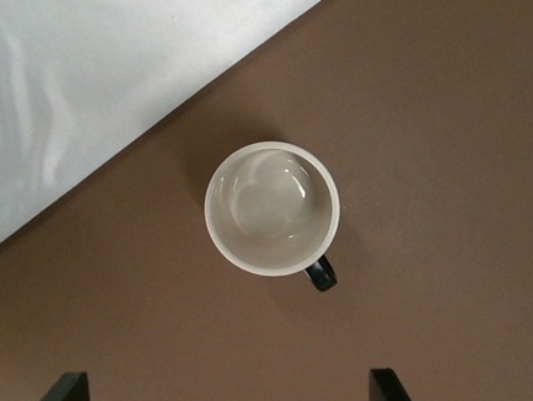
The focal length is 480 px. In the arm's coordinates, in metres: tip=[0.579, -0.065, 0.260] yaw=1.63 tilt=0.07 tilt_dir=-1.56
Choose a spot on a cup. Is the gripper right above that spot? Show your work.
Cup: pixel (272, 201)
Spot straight below the gripper: (266, 238)
Gap right in the picture ~ 0.005 m
Gap up in the picture ~ 0.033 m
Picture right, in the arm's axes = (cos(yaw), sin(yaw)) = (cos(1.63), sin(1.63)) = (-0.059, 0.998)
Picture up, in the arm's axes = (-sin(yaw), cos(yaw)) = (-0.998, -0.059)
Move = gap right * picture right + gap up * picture up = 0.005 * (-0.059, 0.998) + 0.033 * (-0.998, -0.059) = (-0.033, 0.003) m
Goal = tip + move = (0.579, -0.065) + (-0.033, 0.003) = (0.546, -0.062) m
Length of the move = sqrt((-0.033)**2 + 0.003**2) = 0.033 m
Lined up (within 0.02 m)? 0.033 >= 0.02, so no
